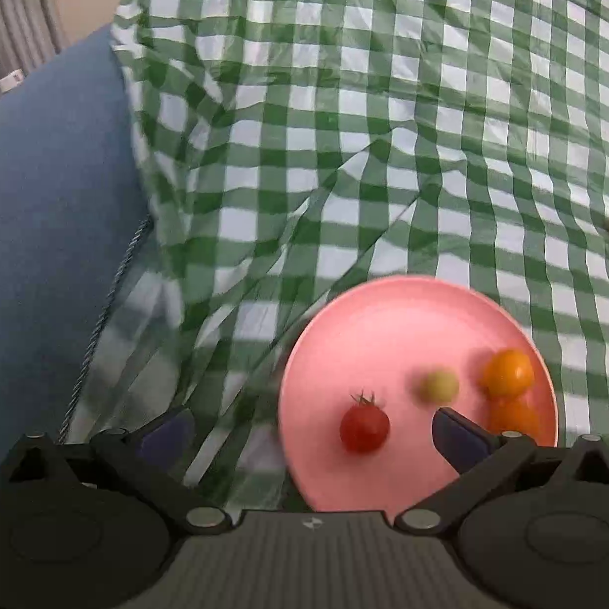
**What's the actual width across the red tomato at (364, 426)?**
3.1 cm

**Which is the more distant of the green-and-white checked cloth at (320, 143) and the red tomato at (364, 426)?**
the green-and-white checked cloth

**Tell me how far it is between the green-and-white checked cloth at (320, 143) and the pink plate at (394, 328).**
22.4 cm

